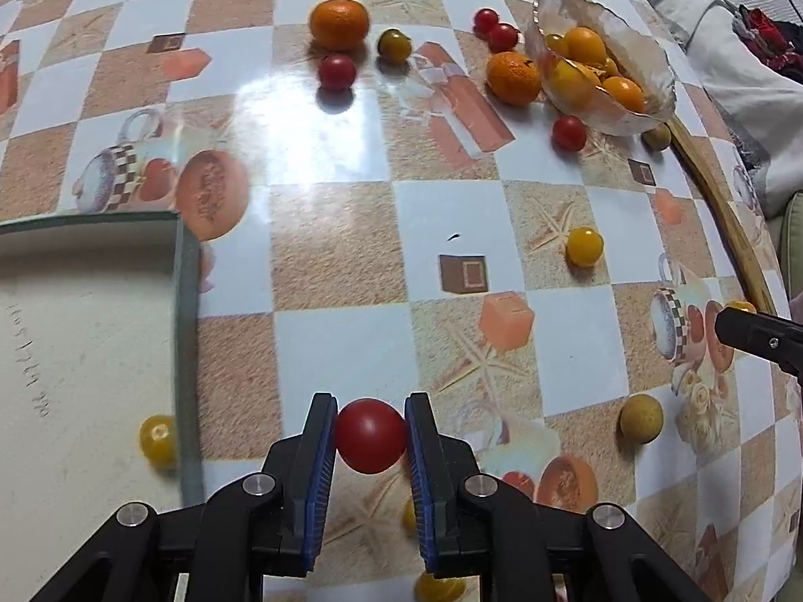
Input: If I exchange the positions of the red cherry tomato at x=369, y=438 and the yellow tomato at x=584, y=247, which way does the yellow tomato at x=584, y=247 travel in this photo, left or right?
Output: left
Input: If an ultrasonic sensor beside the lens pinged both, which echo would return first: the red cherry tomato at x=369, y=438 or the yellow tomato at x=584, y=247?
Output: the red cherry tomato
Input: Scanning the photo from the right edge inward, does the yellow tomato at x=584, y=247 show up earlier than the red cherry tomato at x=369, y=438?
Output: yes
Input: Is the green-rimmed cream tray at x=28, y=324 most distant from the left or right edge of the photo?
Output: right
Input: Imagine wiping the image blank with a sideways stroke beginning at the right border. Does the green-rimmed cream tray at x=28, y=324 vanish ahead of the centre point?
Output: no
